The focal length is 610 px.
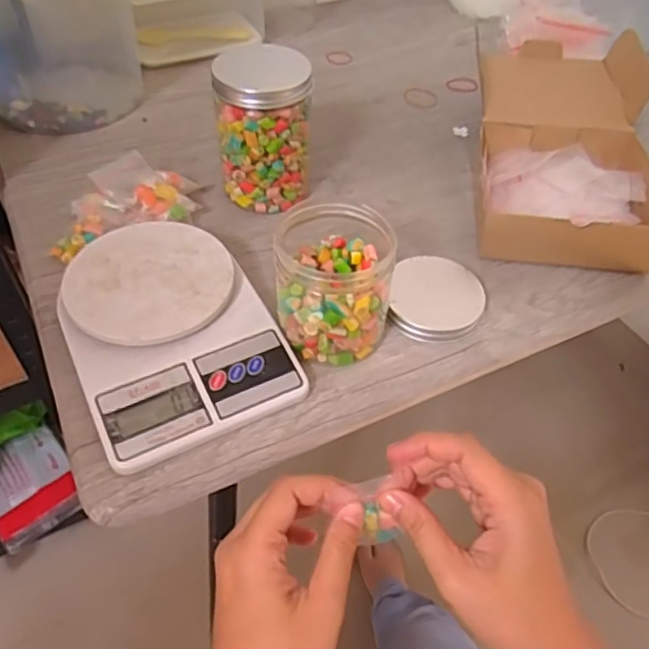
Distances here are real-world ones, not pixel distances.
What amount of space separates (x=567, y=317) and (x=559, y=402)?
44.65 inches

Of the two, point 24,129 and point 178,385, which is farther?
point 24,129

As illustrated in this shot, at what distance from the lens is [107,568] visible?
3.876 ft

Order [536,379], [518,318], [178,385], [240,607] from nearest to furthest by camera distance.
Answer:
[240,607]
[178,385]
[518,318]
[536,379]

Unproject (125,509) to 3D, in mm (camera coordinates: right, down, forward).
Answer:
(-131, 122, 400)

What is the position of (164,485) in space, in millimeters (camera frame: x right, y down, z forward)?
(-108, 109, 410)

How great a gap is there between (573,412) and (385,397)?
4.073ft

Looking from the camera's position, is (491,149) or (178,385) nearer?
(178,385)

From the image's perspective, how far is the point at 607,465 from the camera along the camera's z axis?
1495mm

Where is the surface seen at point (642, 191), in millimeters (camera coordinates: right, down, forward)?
(299, -125, 570)

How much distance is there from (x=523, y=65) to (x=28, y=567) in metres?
1.165

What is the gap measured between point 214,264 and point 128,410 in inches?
5.58

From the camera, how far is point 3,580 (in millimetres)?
1109

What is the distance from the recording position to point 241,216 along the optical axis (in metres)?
0.601

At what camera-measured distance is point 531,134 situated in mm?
637

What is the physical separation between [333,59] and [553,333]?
1.693 feet

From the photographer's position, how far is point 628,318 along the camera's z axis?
1.386m

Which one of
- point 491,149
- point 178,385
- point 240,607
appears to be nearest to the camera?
point 240,607

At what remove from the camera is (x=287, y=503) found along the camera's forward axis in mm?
287

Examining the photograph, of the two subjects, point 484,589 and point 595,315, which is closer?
point 484,589

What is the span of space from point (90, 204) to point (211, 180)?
0.122 meters

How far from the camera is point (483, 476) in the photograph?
274 millimetres

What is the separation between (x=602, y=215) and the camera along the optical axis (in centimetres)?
55.8
